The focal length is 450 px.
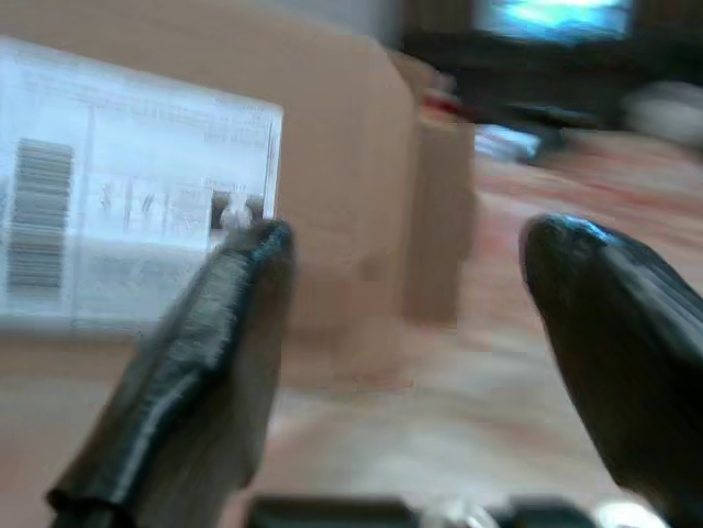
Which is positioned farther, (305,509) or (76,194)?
(76,194)

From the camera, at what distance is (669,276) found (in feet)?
0.215

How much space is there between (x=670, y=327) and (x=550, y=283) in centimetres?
2.9

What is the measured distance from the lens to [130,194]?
0.151m

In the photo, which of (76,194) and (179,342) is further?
(76,194)

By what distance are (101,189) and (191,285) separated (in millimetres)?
103

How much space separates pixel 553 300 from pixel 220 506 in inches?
2.67

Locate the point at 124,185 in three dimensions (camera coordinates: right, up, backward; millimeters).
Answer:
(-76, 24, -151)

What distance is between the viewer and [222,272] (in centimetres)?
6.7

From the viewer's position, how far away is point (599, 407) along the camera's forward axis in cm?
7.2

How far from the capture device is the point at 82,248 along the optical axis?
0.146 meters

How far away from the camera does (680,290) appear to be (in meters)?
0.063

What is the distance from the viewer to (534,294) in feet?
0.310

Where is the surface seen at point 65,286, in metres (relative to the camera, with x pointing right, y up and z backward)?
(-0.092, -0.009, -0.144)

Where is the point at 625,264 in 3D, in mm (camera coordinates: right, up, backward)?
(42, -1, -68)

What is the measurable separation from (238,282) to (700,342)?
0.062 m

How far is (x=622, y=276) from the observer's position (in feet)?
0.219

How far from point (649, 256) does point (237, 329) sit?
6.3 cm

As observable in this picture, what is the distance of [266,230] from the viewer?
0.084m
